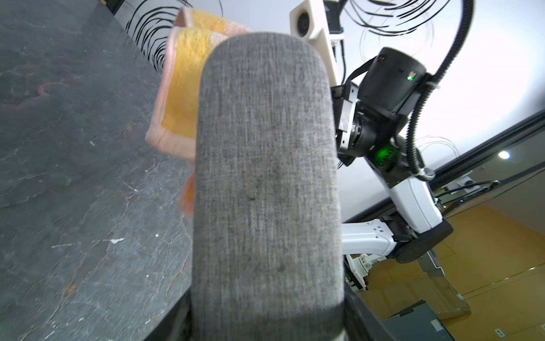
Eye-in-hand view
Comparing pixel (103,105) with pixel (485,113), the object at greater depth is pixel (485,113).
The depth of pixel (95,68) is 15 inches.
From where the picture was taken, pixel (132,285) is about 9 inches away.
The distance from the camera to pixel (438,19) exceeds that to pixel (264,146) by 17 inches.
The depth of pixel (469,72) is 21 inches.
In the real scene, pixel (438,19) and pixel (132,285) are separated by 34 inches, point to point.
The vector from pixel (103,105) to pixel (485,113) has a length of 38 inches.
